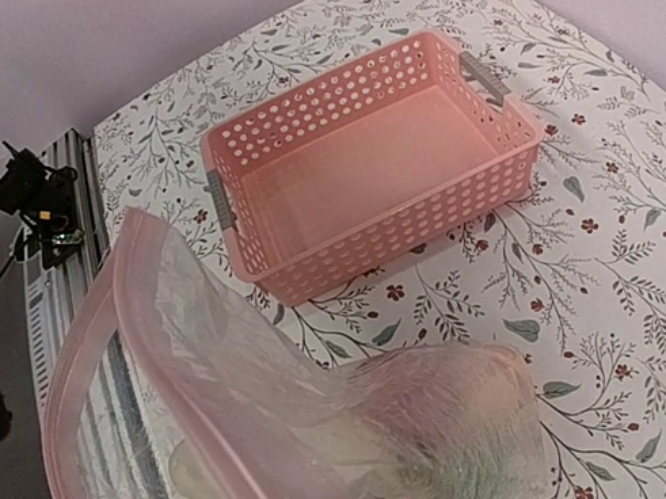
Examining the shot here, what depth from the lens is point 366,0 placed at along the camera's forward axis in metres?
0.686

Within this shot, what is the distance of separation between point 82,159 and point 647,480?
862 mm

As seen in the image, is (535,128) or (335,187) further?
(335,187)

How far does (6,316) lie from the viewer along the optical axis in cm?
55.7

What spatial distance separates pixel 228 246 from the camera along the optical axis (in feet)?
1.281

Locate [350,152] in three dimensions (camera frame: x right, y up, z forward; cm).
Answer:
(2.0, 10.9, 51.6)

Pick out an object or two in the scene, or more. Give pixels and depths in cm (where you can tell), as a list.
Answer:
- basket (372, 163): 49.9 cm
- zipper (60, 393)

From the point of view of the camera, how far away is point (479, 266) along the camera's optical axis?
411 mm

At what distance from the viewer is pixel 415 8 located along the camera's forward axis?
63.9 centimetres

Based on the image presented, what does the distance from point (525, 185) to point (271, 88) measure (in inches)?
14.92

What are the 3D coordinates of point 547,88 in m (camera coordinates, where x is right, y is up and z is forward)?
(0.259, 0.194, 0.495)

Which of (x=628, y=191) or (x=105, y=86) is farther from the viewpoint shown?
(x=105, y=86)

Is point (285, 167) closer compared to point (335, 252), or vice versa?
point (335, 252)

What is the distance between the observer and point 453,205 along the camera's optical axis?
39.7cm

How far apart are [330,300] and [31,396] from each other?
0.398 m

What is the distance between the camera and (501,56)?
0.542 metres

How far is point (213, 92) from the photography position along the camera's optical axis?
66.1cm

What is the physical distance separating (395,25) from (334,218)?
0.351 meters
